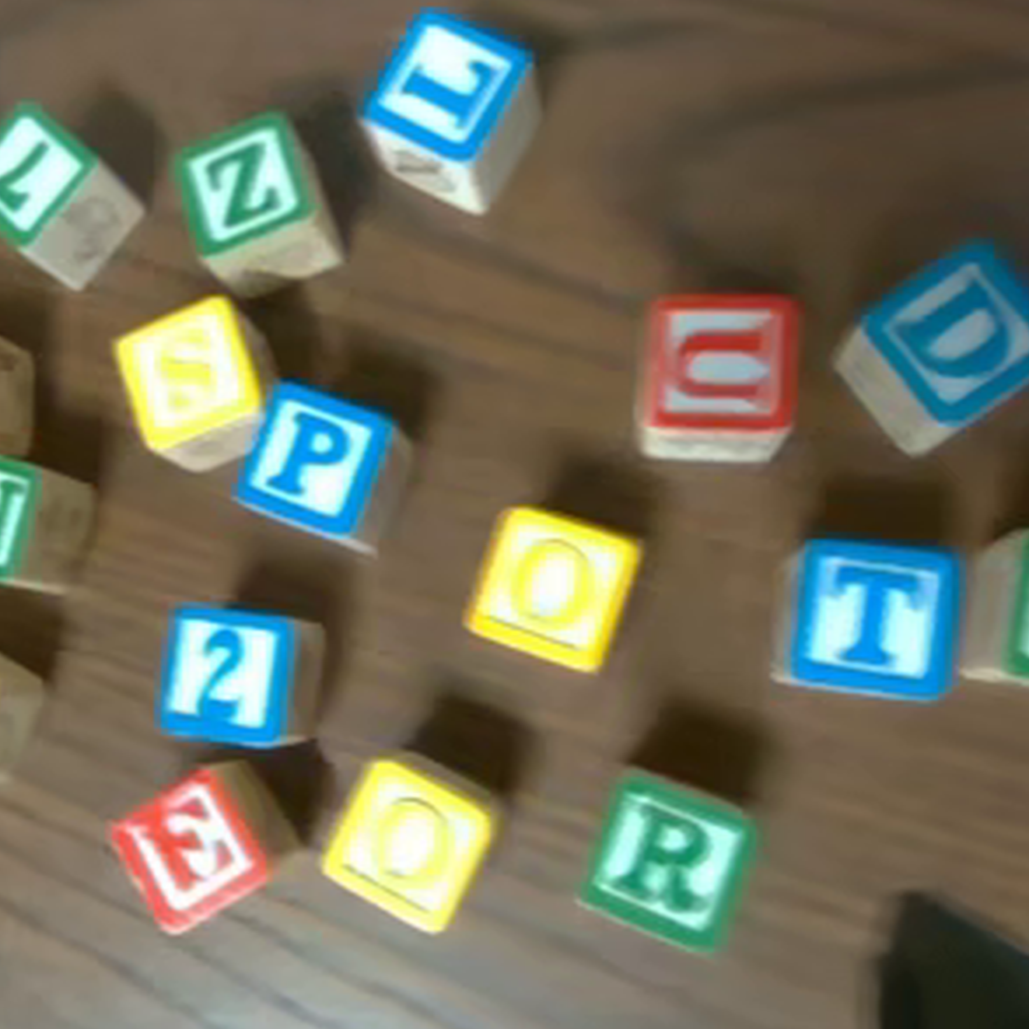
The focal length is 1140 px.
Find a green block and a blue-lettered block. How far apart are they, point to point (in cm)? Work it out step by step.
Green block: at (677, 848), depth ≈ 23.9 cm
Blue-lettered block: at (873, 593), depth ≈ 23.3 cm
Offset in the image plane ≈ 6.6 cm
Depth offset = 23.9 - 23.3 = 0.6 cm
Total distance = √(offset in the image plane² + depth offset²) = √(6.6² + 0.6²) = 6.6 cm
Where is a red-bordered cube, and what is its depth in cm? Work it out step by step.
Pixel: (715, 397)
Edges: (642, 378), (796, 378)
Size in pixels = 796 - 642 = 154 px
True size ≈ 3.2 cm
Distance from the camera = focal length · true size / size in pixels = 1140 · 3.2 / 154 = 23.7 cm
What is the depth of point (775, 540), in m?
0.267
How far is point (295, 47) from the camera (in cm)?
30.5
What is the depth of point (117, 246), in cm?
31.2
